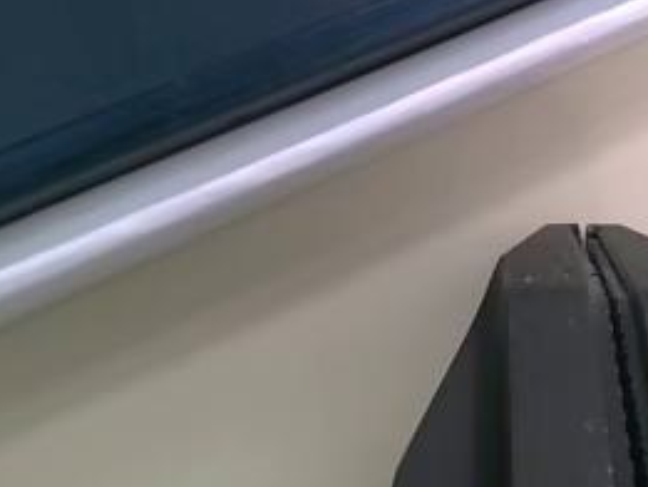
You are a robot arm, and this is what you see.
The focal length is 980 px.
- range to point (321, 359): 9.7 centimeters
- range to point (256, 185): 8.6 centimeters
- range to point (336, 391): 9.7 centimeters
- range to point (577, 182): 10.0 centimeters
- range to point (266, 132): 8.6 centimeters
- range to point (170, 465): 9.5 centimeters
